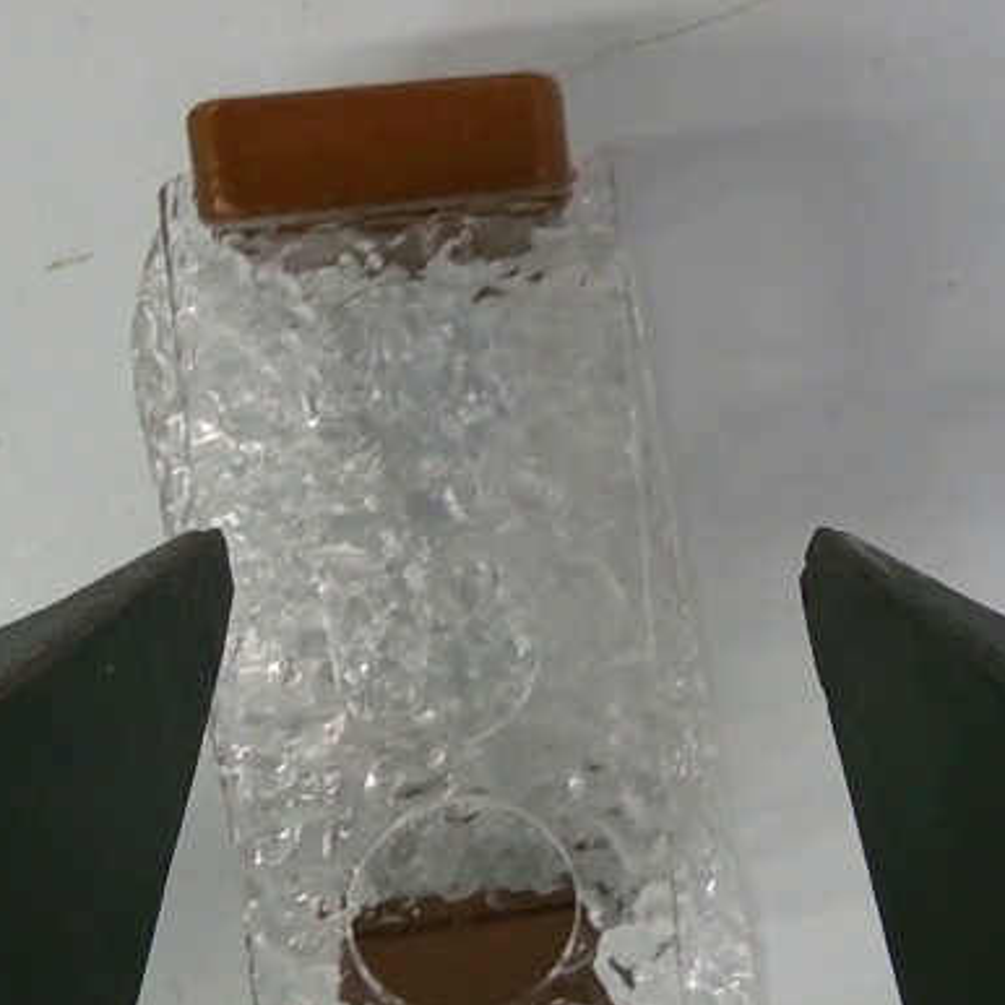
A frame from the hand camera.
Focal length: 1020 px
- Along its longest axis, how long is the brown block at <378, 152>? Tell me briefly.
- Measured along its longest side, the brown block at <378, 152> is about 60 mm.
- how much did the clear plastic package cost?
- i can't tell its price from the photo.
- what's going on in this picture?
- two dark gripper fingers are reaching in around a clear, crinkly plastic package with brown pieces at its top and bottom, lying on a pale surface.
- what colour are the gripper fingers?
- very dark green, nearly black
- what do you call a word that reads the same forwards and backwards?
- it's called a palindrome.
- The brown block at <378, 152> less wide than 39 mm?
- Yes
